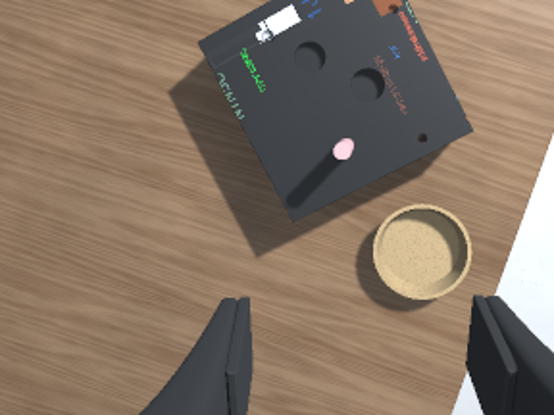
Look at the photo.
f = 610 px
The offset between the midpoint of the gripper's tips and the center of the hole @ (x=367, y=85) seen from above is 0.061 meters.
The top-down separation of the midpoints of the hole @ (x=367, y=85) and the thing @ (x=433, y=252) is 0.118 meters.
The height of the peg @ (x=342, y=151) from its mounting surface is 0.044 meters.
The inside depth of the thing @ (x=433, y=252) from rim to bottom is 0.014 meters.
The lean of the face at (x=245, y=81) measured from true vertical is 90 degrees.
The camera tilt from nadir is 13 degrees.
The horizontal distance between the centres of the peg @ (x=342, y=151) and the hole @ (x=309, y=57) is 0.060 meters.
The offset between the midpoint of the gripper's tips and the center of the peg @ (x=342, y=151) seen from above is 0.027 meters.
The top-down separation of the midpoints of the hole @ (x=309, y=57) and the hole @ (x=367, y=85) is 0.040 meters.
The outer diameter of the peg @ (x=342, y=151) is 0.010 meters.
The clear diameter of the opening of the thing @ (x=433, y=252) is 0.061 meters.
